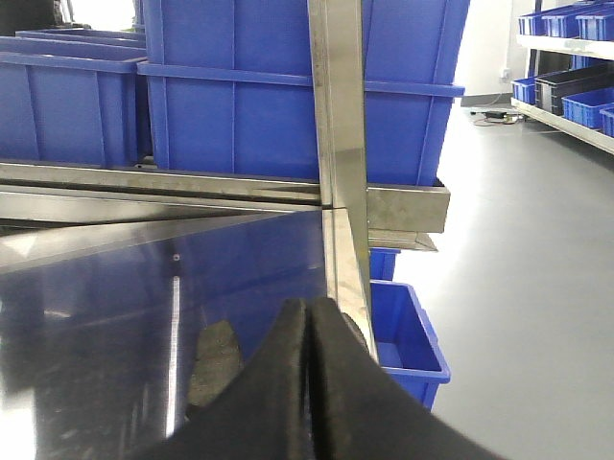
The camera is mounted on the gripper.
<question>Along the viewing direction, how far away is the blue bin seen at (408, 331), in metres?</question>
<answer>1.21 metres</answer>
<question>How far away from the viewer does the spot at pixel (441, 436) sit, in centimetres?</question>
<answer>6 centimetres</answer>
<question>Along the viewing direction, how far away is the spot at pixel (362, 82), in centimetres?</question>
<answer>59 centimetres</answer>
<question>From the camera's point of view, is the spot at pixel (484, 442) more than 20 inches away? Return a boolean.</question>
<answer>true</answer>
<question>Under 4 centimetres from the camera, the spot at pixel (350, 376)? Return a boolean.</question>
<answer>false</answer>
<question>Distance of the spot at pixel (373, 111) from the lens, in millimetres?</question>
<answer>708 millimetres</answer>
